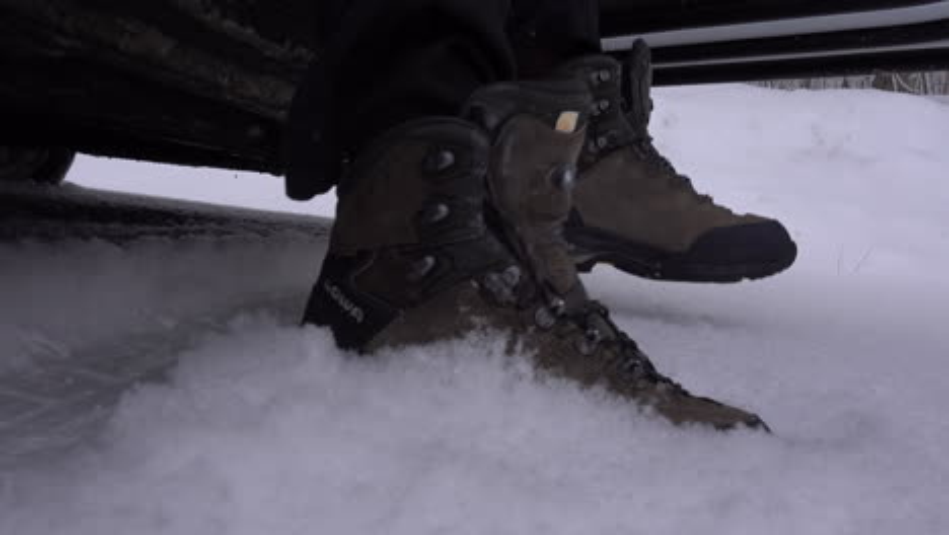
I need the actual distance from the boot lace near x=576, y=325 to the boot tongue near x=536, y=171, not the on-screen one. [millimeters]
92 millimeters.
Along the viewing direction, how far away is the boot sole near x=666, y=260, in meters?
0.915 meters.
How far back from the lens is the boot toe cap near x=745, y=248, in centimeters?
90.9 centimeters.
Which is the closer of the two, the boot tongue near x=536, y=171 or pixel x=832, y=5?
The boot tongue near x=536, y=171.
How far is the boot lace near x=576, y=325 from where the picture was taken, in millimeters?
581 millimeters.
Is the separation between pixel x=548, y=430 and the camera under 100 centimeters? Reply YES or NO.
YES.
